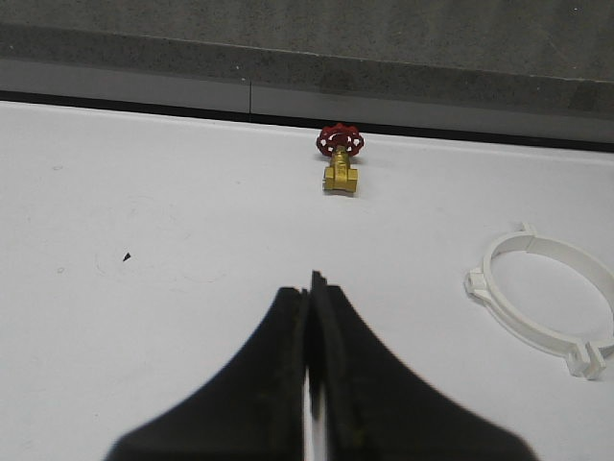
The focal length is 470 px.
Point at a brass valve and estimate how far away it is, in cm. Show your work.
Position in the image: (340, 141)
Edges: (335, 189), (341, 124)
Apparent span = √((341 − 335)² + (189 − 124)²) = 65 px
Actual span ≈ 7.1 cm
Depth = focal length × actual span / apparent span = 470 × 7.1 / 65 = 51.3 cm
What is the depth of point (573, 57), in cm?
56.4
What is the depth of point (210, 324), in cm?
36.5
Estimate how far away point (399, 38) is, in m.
0.57
